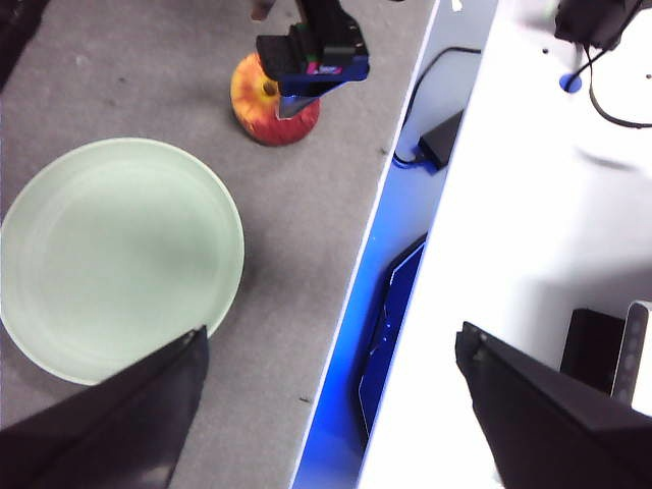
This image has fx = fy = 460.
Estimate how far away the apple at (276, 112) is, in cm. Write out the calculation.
Actual size: about 7.2 cm
Opposite edges: (232, 78), (306, 135)
Apparent size = sqrt((306 - 232)^2 + (135 - 78)^2) = 93 px
Distance from the camera = focal length * actual size / apparent size = 460 * 7.2 / 93 = 35.6 cm
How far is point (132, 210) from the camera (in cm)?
39.3
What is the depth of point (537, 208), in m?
0.39
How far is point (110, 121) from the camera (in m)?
0.41
